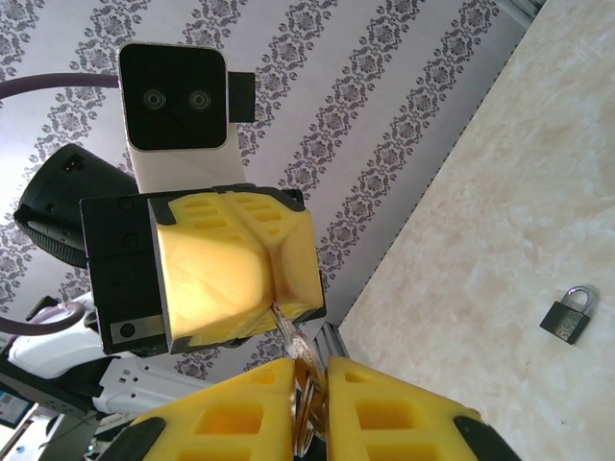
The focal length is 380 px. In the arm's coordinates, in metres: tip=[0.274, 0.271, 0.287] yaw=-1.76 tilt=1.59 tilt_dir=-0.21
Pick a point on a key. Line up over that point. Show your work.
Key: pixel (290, 336)
Where the gripper would land: right of the image
Gap right in the image: about 0.005 m (measured parallel to the ground, though from here the point appears left of the landing spot)
Gap up in the image: about 0.006 m
Image right, in the arm's axes = (cos(yaw), sin(yaw)) = (cos(-1.76), sin(-1.76)) = (-0.188, -0.982)
Image up, in the arm's axes = (-sin(yaw), cos(yaw)) = (0.982, -0.188)
Move = gap right * image right + gap up * image up = 0.005 * (-0.188, -0.982) + 0.006 * (0.982, -0.188) = (0.005, -0.006) m
Target = tip + move = (0.274, 0.271) + (0.005, -0.006) = (0.279, 0.265) m
Distance to move = sqrt(0.005^2 + (-0.006)^2) = 0.008 m
Lined up to begin with (within 0.02 m)? 0.008 < 0.02, so yes
